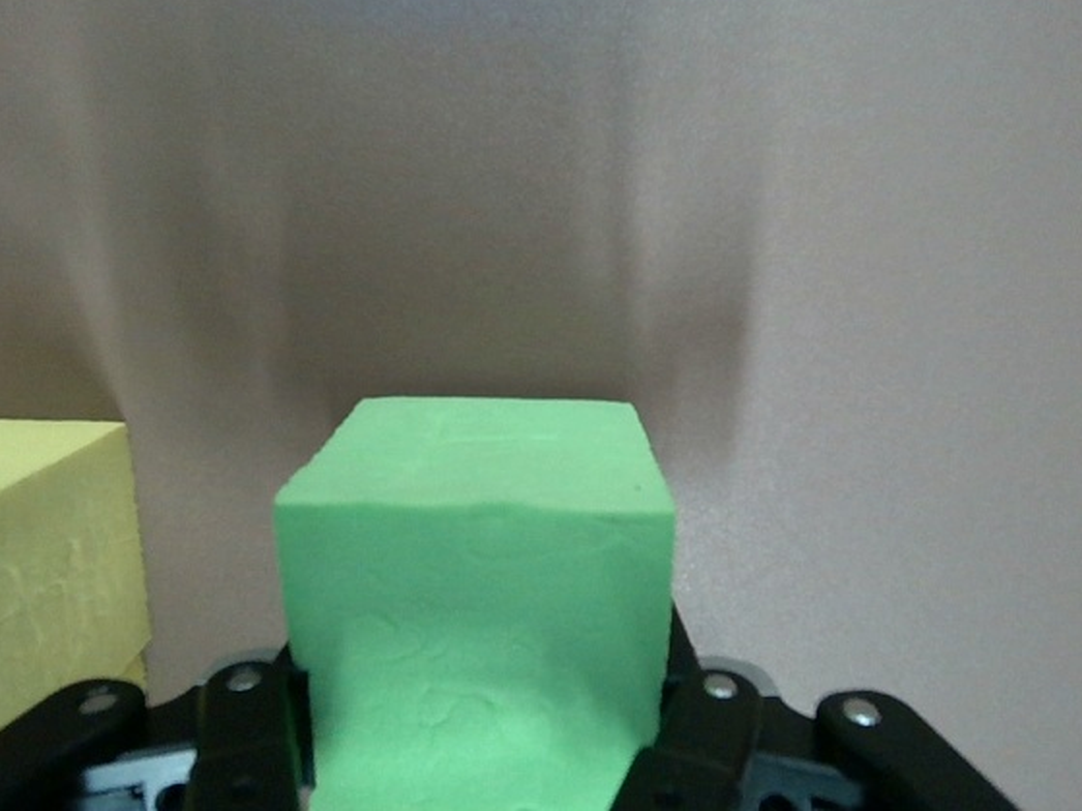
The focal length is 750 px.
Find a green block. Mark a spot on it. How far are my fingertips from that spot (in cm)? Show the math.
Where the fingertips would meet: at (500, 638), depth ≈ 16.4 cm
Green block: at (475, 544), depth ≈ 10.7 cm
Forward = object depth − fingertip depth = 10.7 − 16.4 = -5.7 cm
Right of the fingertips ≈ 0.0 cm
Down from the fingertips ≈ -3.5 cm
Total distance = √(forward² + right² + down²) = √((-5.7)² + 0.0² + (-3.5)²) = 6.7 cm
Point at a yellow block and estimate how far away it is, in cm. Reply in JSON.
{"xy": [31, 544], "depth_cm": 14.9}
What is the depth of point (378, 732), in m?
0.116
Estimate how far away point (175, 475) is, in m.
0.183
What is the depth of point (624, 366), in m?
0.173
